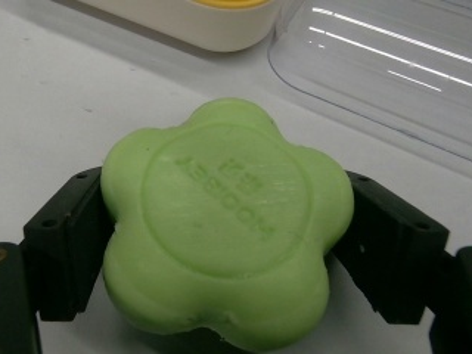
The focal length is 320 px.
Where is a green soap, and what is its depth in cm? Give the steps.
Position in the image: (227, 199)
Endpoints: (104, 199), (335, 241)
Apparent span = √((335 - 104)² + (241 - 199)²) = 235 px
Real span ≈ 5.0 cm
Depth = focal length · real span / apparent span = 320 · 5.0 / 235 = 6.8 cm
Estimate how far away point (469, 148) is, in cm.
12.0
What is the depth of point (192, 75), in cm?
13.6
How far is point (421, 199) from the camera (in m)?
0.11
